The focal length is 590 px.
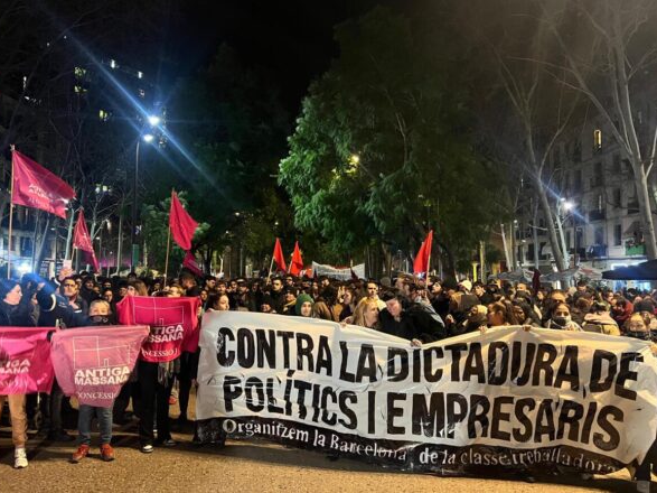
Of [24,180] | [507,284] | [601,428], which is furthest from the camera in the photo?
[507,284]

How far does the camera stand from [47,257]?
70836mm

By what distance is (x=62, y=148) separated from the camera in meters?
29.2

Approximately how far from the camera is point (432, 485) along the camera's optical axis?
5713 millimetres

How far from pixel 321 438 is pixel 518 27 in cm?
1885

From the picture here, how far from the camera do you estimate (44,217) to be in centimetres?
3764

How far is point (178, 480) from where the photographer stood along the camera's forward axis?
18.7ft

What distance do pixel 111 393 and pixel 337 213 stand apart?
21.2 m

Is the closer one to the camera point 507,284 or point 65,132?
point 507,284

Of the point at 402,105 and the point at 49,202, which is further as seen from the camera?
the point at 402,105

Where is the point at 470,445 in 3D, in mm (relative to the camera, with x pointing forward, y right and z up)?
(6034, 1442, -2016)

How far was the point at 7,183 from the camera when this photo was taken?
51.1 metres

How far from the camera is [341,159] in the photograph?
89.3 feet

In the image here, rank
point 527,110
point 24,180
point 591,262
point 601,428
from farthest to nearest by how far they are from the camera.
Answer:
point 591,262 → point 527,110 → point 24,180 → point 601,428

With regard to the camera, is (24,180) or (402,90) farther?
(402,90)

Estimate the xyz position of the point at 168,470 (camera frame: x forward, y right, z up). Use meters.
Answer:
(6.00, -1.63, -2.28)

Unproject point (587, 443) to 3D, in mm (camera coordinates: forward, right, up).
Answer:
(5912, 2560, -1945)

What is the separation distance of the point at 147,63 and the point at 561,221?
2929cm

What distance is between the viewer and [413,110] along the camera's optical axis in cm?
2569

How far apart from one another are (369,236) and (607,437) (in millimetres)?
22301

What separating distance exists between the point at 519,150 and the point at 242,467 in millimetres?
24797

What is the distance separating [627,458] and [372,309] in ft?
10.2

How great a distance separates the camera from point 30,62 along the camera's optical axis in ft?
59.9
